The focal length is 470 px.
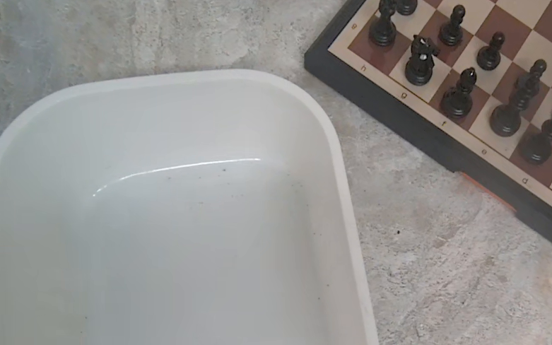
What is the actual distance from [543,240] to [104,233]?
0.272 m

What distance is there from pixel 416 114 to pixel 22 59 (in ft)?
0.824

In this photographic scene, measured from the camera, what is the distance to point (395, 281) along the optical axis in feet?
0.911

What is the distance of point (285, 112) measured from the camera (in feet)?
0.890

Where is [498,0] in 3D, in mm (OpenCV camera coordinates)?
(159, -114, 338)

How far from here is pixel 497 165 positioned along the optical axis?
28.8 centimetres

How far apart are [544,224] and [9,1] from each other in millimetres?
373

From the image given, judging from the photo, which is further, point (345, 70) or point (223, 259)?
point (345, 70)

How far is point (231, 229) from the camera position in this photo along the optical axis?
0.972 ft

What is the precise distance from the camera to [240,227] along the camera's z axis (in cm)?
29.6

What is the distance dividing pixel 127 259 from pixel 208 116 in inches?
3.56

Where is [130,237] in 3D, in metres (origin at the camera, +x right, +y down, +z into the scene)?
(-0.082, 0.038, 0.299)

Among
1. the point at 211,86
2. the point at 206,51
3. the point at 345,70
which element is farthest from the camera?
the point at 206,51

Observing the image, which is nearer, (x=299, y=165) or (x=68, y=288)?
(x=68, y=288)

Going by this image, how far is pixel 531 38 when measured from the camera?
1.064ft

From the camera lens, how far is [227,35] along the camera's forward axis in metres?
0.357

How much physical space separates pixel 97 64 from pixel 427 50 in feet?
0.693

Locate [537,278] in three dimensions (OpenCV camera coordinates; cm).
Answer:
(16.7, 6.2, 27.1)

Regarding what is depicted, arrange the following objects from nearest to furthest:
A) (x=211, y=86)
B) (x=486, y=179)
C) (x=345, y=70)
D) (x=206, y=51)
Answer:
(x=211, y=86), (x=486, y=179), (x=345, y=70), (x=206, y=51)

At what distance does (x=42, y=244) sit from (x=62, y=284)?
0.072 feet

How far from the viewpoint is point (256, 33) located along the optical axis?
35.6cm

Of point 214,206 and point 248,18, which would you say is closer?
point 214,206

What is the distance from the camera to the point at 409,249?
0.286 metres
